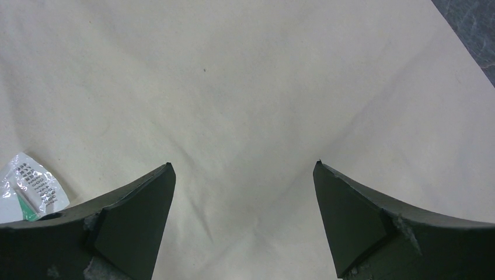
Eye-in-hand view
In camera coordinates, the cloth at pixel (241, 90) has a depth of twenty-four centimetres.
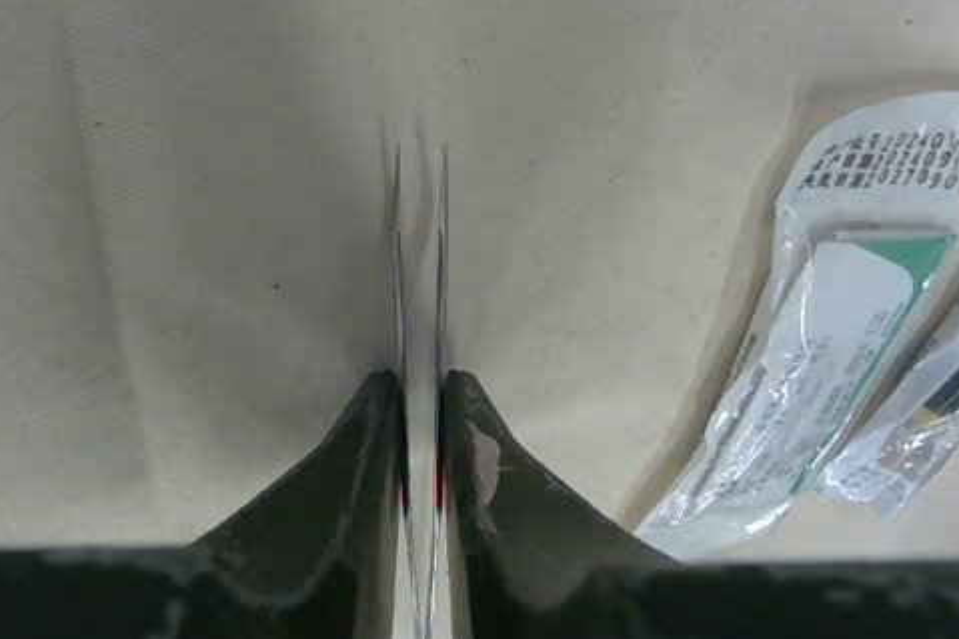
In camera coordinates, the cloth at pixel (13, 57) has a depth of nine centimetres.
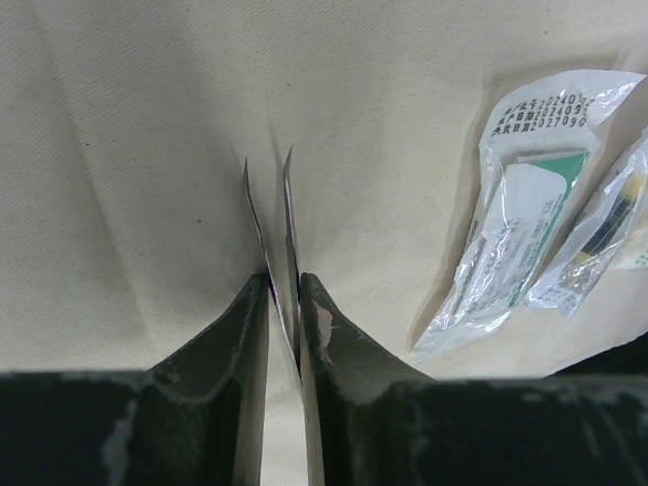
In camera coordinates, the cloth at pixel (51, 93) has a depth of nine centimetres.
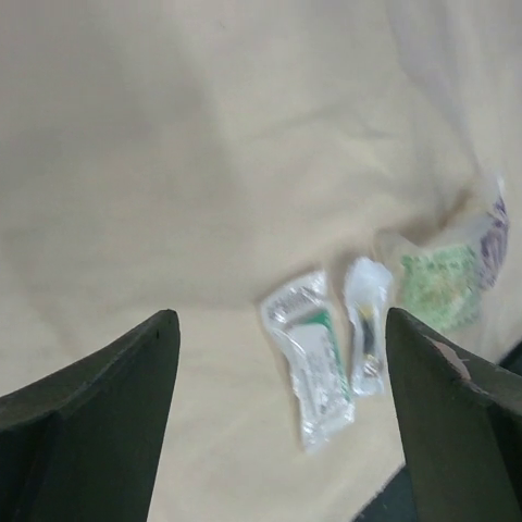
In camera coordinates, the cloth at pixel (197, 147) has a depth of twenty-seven centimetres.
